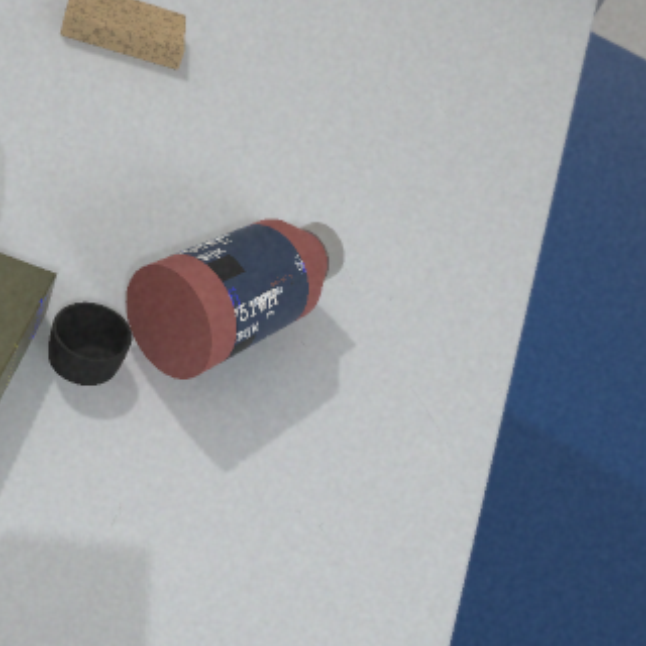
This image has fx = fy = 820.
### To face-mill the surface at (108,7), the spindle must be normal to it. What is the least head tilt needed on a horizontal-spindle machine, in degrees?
90 degrees.

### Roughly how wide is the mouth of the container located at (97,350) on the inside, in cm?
3 cm.

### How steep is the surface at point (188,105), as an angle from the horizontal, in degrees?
0 degrees.

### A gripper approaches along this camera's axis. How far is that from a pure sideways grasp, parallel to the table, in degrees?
38 degrees.

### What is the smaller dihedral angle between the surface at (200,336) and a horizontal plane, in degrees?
89 degrees.

